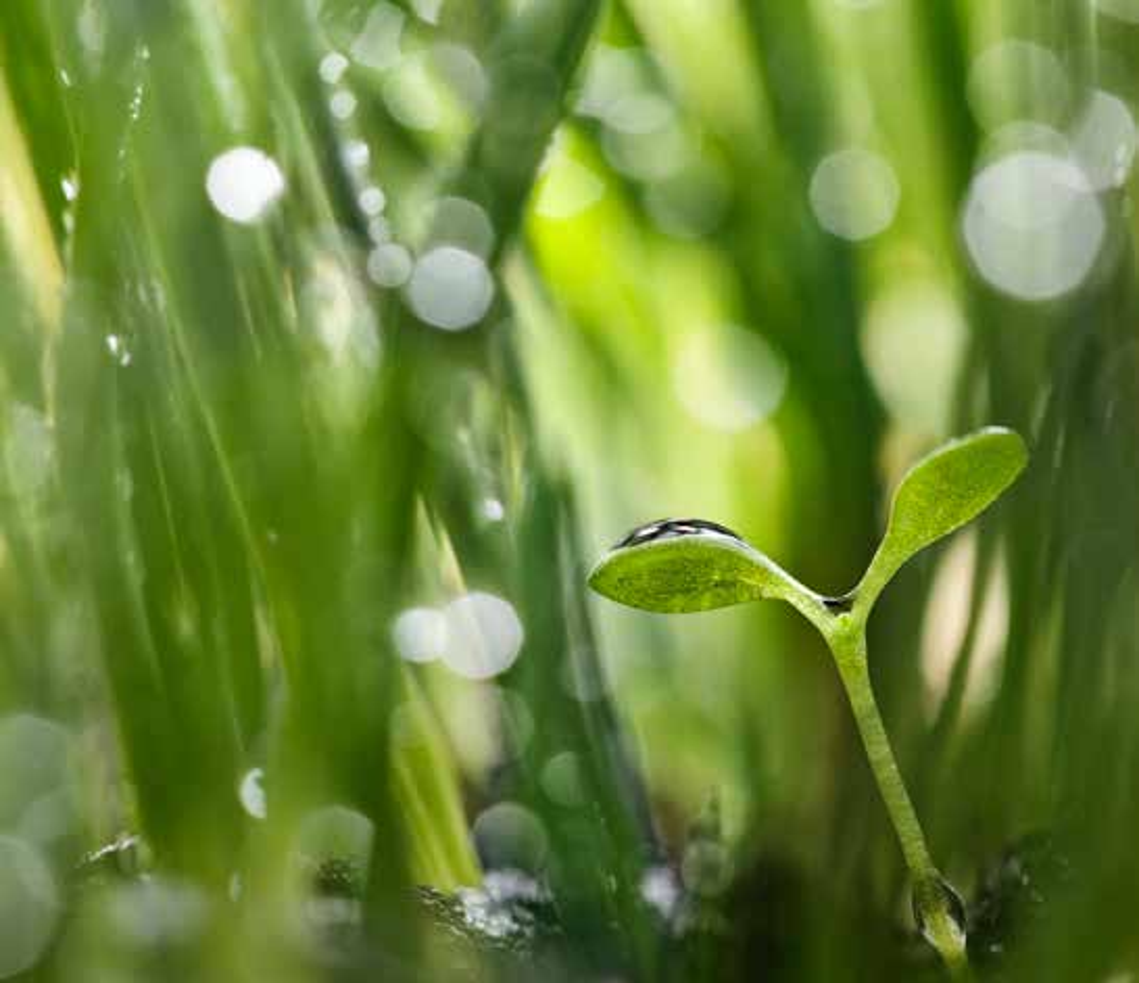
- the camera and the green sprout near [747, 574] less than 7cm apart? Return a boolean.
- false
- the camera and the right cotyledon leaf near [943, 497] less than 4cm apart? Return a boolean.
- false
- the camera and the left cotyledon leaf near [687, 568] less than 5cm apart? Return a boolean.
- false
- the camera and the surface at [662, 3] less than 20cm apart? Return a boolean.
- true
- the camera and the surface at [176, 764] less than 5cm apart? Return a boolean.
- false
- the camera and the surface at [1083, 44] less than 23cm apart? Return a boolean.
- true
